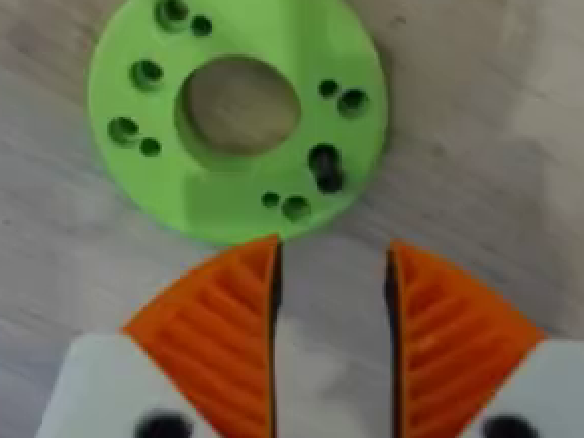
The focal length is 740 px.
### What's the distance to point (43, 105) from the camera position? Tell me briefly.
From the viewpoint of this photo, point (43, 105) is 24 cm away.

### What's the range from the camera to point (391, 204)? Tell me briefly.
Measured from the camera, point (391, 204) is 25 cm away.

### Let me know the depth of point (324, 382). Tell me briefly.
From the viewpoint of this photo, point (324, 382) is 29 cm away.

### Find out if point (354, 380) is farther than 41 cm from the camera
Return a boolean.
False

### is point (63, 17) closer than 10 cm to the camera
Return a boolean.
False

